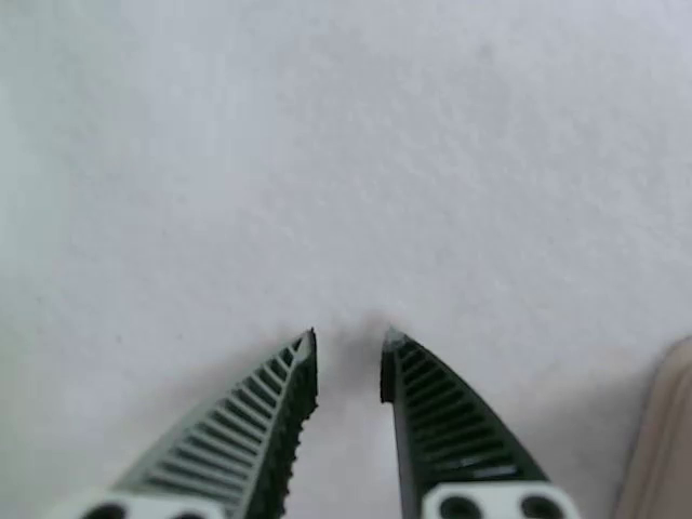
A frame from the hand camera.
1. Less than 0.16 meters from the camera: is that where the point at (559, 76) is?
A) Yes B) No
A) Yes
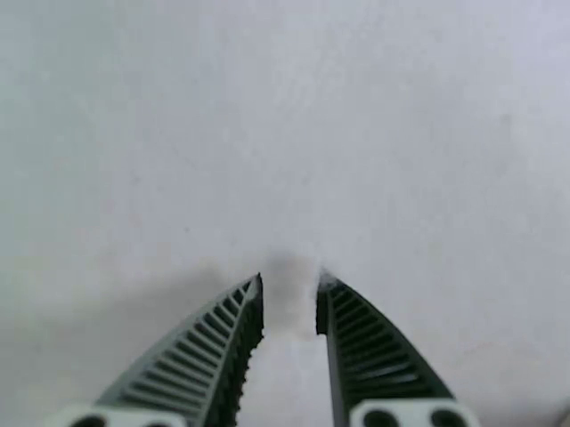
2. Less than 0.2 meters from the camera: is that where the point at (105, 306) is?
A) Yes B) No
A) Yes
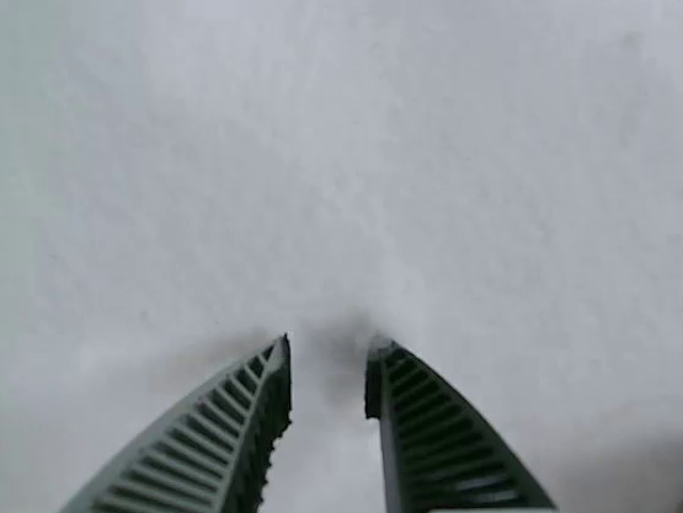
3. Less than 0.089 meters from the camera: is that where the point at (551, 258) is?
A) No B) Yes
A) No
